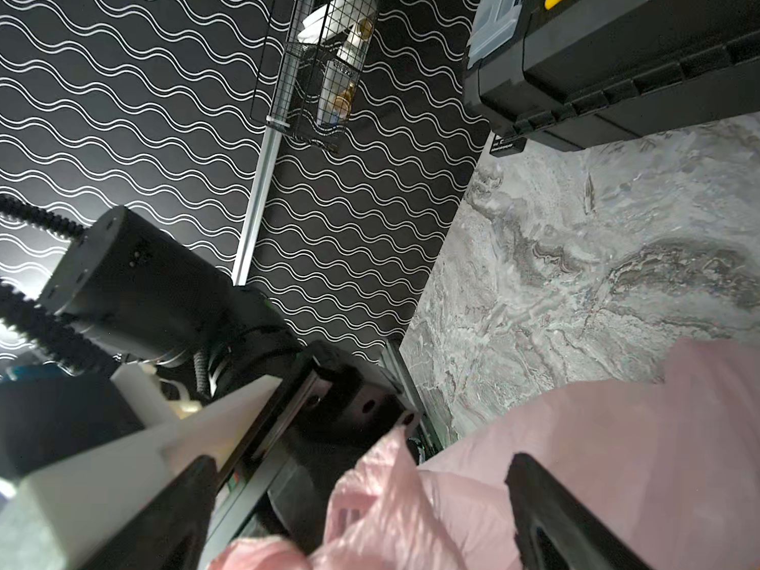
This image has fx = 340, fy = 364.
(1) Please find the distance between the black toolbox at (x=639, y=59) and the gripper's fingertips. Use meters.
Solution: 0.33m.
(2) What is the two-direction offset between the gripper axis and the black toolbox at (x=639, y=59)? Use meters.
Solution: Right: 0.20m; up: 0.11m.
